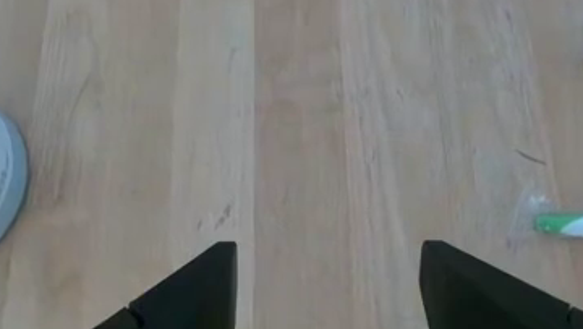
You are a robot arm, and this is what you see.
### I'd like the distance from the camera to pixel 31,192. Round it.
29 cm from the camera.

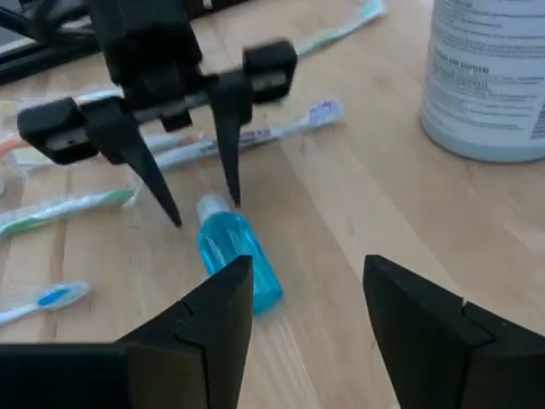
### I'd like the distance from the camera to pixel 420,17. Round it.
42 cm from the camera.

